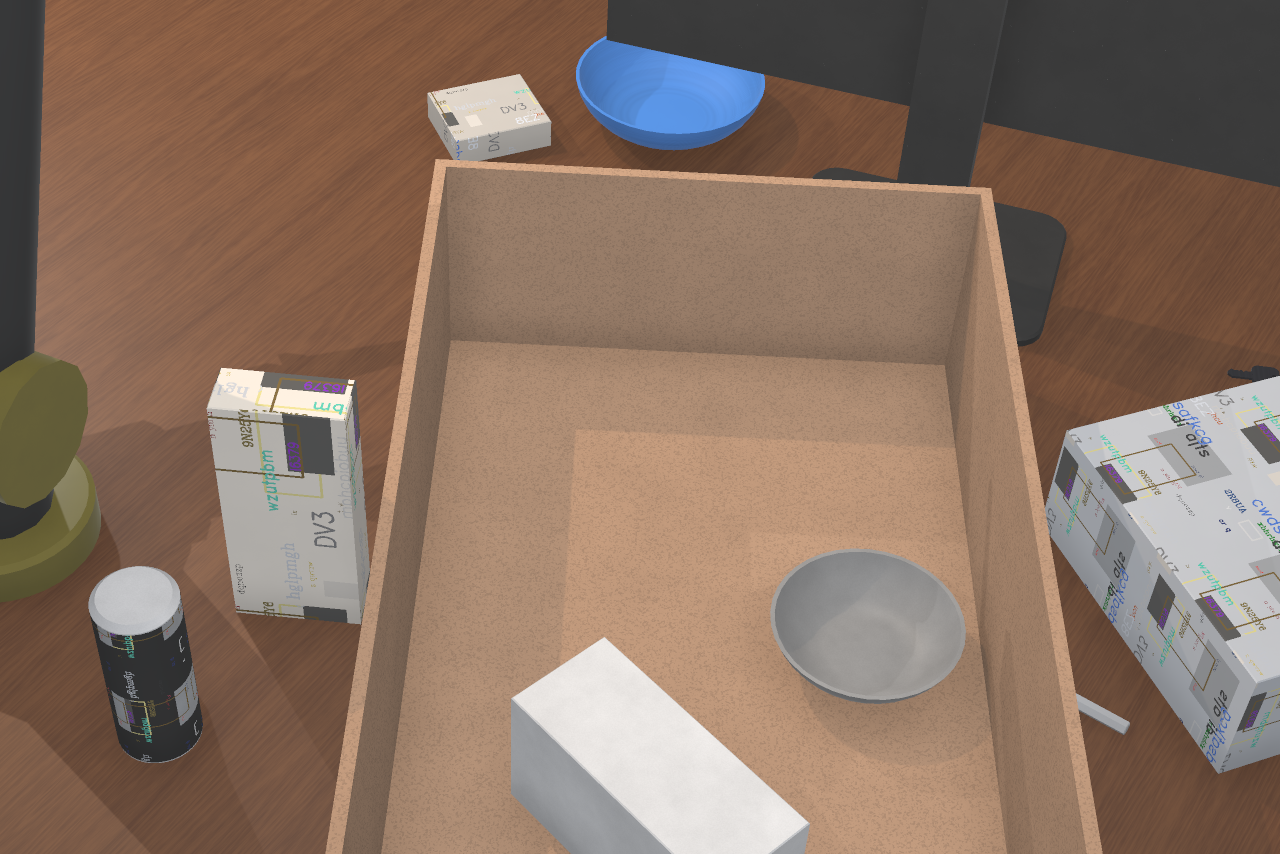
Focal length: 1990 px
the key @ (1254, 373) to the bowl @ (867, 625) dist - 1.4 ft
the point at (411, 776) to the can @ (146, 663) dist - 0.6 ft
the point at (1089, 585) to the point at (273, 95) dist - 2.8 ft
